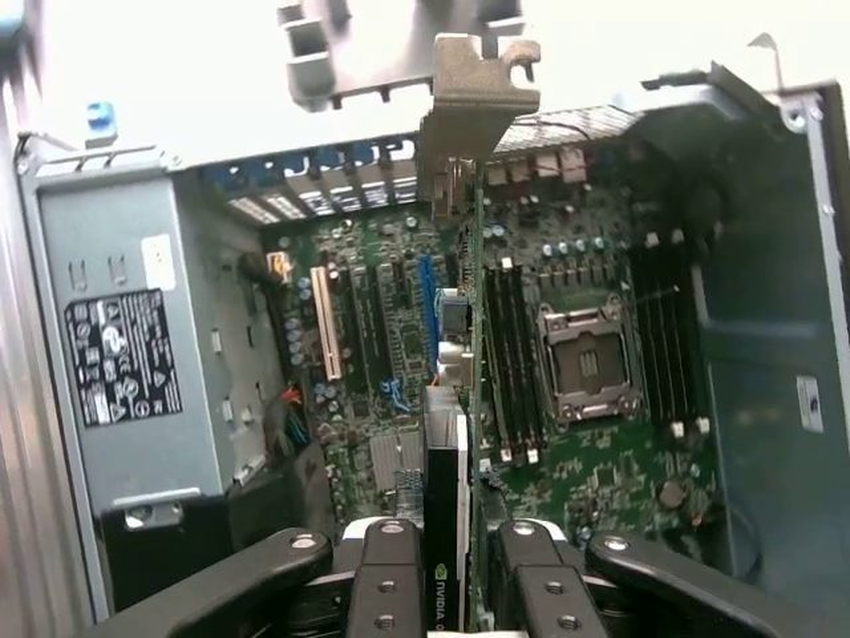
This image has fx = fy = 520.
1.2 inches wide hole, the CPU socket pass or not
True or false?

false

